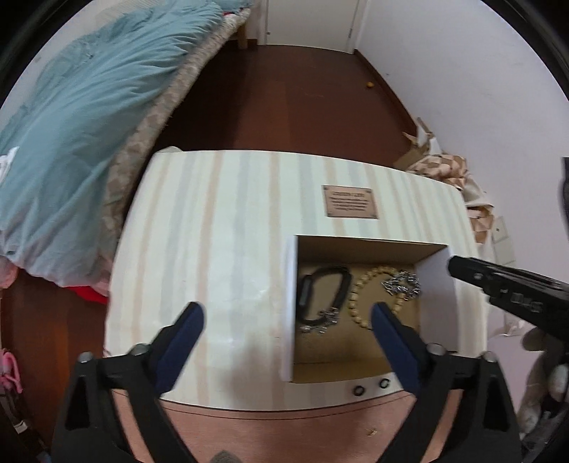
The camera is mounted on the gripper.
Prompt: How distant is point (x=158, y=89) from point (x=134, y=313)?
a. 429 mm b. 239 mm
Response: a.

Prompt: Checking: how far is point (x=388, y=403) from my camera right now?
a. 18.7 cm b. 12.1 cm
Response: a.

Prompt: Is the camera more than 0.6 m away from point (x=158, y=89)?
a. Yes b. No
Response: b.

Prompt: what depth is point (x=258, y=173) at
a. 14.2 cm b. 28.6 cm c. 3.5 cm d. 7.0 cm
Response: b.

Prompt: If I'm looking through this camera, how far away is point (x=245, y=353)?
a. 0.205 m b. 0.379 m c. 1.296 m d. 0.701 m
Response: a.

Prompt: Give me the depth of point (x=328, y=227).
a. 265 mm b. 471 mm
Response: a.

